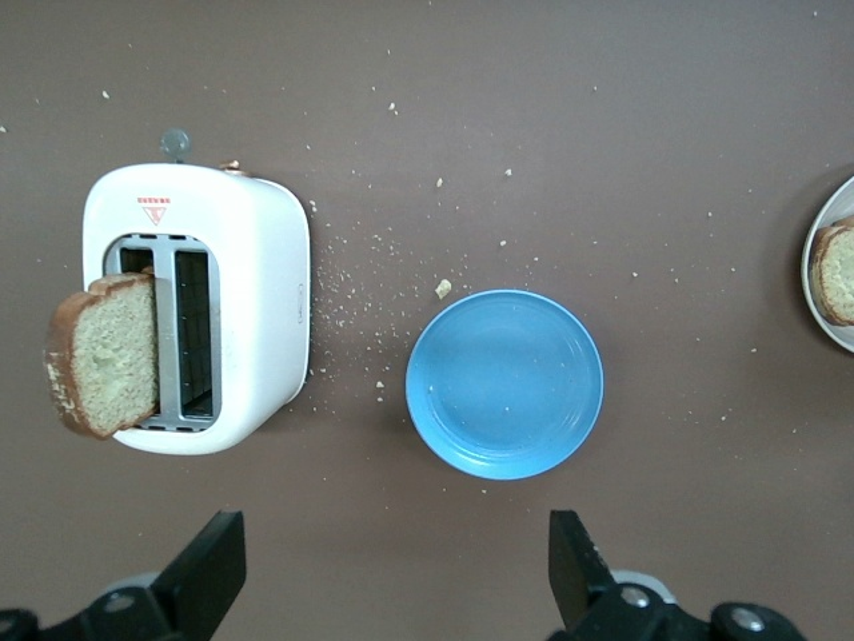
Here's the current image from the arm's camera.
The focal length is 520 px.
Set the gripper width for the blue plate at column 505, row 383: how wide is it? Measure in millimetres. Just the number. 198
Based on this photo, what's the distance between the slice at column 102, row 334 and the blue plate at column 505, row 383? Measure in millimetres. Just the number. 360
